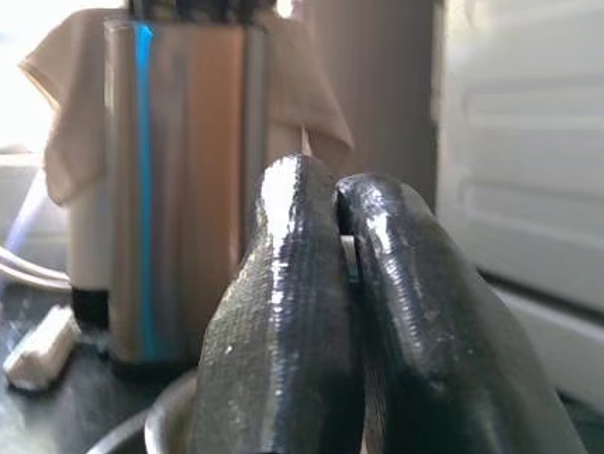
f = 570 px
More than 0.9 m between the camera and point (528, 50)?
No
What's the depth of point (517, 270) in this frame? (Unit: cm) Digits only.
47.6
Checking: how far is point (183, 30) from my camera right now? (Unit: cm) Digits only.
34.8
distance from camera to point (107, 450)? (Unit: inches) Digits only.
9.2
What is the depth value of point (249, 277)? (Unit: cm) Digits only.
6.7
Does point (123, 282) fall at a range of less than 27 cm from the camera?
No
